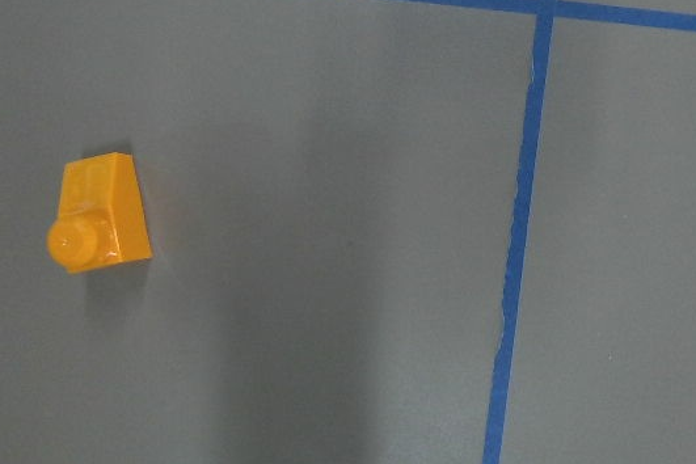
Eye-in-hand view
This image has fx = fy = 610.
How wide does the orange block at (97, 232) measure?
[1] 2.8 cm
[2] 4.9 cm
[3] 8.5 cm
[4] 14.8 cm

[2] 4.9 cm

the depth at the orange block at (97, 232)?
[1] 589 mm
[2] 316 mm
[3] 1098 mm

[2] 316 mm

